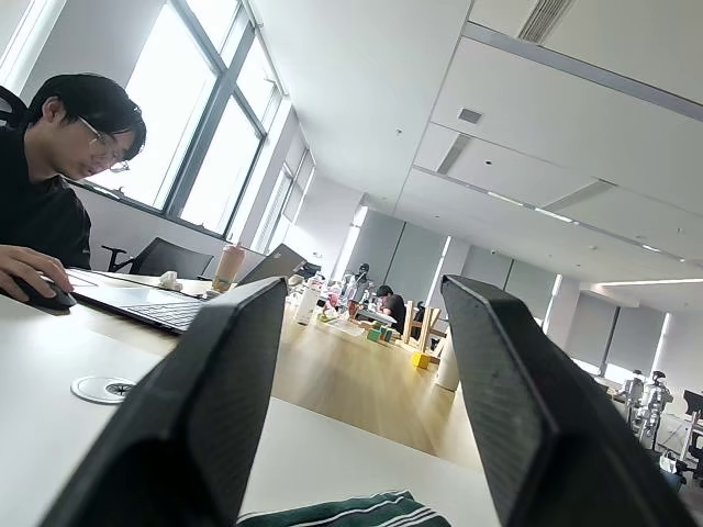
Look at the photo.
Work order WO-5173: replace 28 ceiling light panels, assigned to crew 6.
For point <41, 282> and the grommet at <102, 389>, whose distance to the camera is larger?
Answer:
I think point <41, 282>.
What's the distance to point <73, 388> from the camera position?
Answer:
Maybe 12.4 inches.
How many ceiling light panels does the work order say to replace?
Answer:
The work order says to replace 28 ceiling light panels.
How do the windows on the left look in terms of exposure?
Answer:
Overexposed, washed out to white
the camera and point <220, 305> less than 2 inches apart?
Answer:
no
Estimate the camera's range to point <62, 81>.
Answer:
28.8 inches or so.
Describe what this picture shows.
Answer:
A tilted view from between two black gripper jaws shows a bright office with a long table, a man in glasses using a laptop and mouse on the left, and another person and some robots in the background.
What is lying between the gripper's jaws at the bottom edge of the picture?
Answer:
Dark green cloth with white stripes
